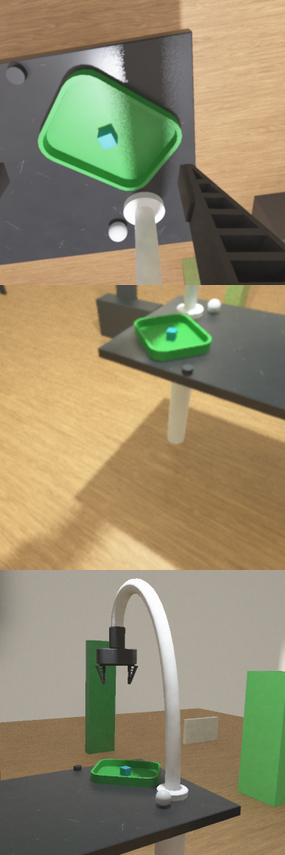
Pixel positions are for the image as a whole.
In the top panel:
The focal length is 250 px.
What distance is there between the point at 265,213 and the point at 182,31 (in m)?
1.289

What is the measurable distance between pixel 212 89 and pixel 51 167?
83.5 cm

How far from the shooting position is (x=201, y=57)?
3.370ft

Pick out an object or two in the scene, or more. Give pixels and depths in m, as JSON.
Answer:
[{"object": "cap", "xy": [16, 74], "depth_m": 0.372}, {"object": "cube", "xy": [107, 138], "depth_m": 0.424}, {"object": "ball", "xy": [117, 231], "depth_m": 0.551}, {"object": "tray", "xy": [102, 112], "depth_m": 0.426}]

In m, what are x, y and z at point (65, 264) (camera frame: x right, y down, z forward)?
(-0.548, 0.869, 1.768)

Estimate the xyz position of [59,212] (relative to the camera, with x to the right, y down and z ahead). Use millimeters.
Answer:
(-188, 157, 558)

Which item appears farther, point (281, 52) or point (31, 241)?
point (281, 52)

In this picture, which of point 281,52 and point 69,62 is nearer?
point 69,62

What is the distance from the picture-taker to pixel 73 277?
186.4 cm

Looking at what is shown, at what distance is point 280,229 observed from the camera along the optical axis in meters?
1.273

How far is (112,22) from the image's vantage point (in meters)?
0.938

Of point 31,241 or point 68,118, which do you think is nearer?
point 68,118

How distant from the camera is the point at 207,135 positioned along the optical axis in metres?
1.234

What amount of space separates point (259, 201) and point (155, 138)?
1.223 metres

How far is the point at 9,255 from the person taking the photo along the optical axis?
24.94 inches

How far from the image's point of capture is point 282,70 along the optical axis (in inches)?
42.38

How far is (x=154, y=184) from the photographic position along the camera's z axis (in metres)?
0.526

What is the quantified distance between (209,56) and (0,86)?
33.41 inches
